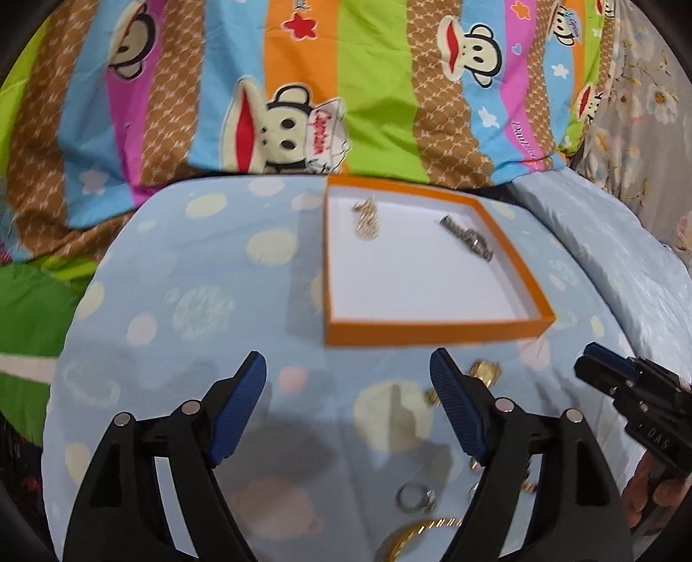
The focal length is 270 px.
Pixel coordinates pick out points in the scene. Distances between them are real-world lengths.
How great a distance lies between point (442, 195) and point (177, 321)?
33.1 cm

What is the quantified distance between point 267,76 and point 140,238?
0.310 meters

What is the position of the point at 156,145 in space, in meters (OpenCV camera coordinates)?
(-0.326, -0.233, 0.328)

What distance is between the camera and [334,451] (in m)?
0.134

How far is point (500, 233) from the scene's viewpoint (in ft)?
0.916

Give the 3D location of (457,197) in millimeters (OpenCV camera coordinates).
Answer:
(152, -113, 327)

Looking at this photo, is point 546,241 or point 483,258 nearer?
point 483,258

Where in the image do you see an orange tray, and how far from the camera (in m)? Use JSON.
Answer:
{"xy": [432, 335], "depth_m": 0.179}

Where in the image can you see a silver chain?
[367, 218]

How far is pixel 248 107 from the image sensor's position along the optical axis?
1.099ft

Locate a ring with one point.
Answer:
[413,497]

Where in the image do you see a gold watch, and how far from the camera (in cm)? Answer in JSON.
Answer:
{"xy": [486, 372], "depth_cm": 17.5}

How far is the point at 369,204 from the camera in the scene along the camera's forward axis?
11.68 inches

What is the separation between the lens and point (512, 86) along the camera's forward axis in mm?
458

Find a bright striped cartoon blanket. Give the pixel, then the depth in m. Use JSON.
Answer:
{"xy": [302, 87], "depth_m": 0.356}

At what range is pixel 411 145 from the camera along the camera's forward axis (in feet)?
1.444

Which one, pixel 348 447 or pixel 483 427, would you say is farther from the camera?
pixel 348 447

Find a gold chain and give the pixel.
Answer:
[405,536]

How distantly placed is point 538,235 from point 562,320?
190mm

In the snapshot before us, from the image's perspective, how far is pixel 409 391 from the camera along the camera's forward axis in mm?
167

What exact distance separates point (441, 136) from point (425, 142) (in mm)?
51

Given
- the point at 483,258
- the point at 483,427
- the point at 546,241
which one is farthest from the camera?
the point at 546,241

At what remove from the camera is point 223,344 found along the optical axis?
171 mm
